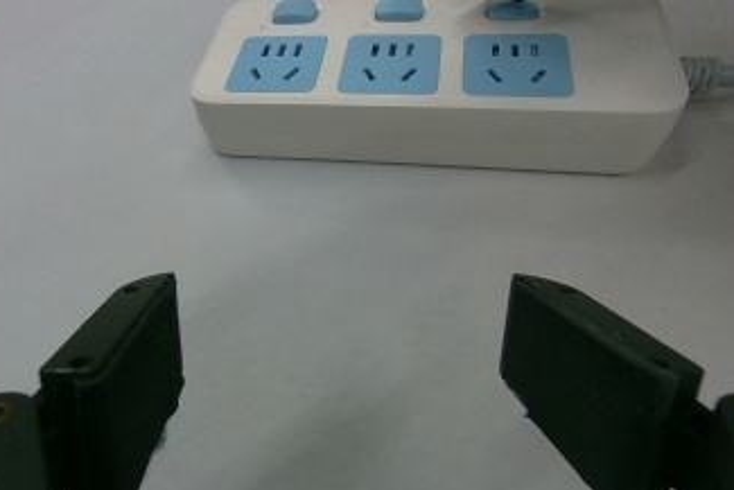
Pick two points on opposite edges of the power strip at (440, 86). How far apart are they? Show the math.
Actual size ≈ 16.2 cm
Opposite edges: (193, 86), (685, 86)
Size in the image = 685 - 193 = 492 px
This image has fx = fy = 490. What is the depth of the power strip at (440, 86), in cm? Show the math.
Depth = focal length × actual size / size in the image = 490 × 16.2 / 492 = 16.1 cm
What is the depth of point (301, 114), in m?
0.172
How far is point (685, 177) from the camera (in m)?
0.163
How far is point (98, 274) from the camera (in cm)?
17.6
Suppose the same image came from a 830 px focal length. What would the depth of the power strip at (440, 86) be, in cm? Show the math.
Depth = focal length × actual size / size in the image = 830 × 16.2 / 492 = 27.3 cm
